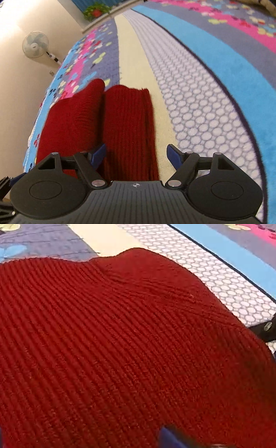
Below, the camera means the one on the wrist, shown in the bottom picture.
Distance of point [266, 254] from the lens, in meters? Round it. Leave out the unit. 0.64
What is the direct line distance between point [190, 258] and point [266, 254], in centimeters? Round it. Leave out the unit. 21
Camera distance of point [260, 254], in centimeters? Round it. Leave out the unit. 63
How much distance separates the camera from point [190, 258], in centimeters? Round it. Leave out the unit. 55
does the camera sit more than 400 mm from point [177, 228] yes
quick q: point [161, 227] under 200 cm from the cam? yes
